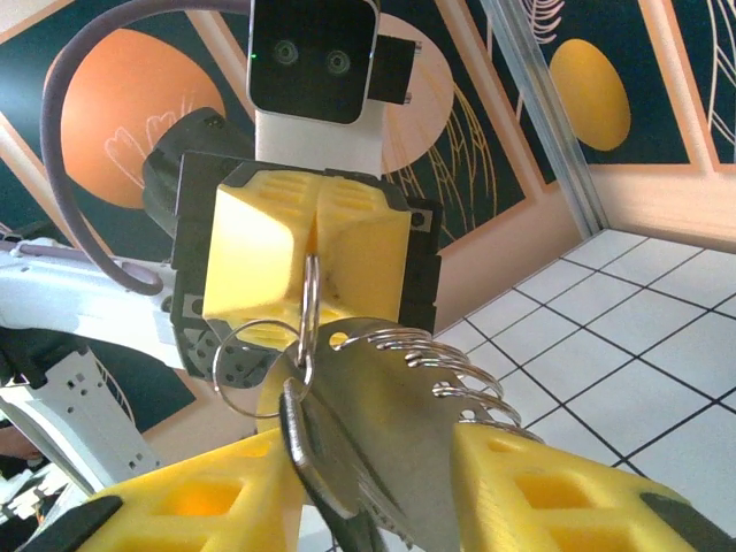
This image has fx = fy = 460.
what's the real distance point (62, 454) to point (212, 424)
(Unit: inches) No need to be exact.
My estimate is 16 inches.

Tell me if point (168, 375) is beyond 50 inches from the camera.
no

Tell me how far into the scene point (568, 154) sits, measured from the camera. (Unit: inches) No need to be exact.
31 inches, roughly.

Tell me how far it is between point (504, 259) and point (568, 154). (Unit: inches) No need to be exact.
I get 8 inches.

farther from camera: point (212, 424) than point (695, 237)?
yes

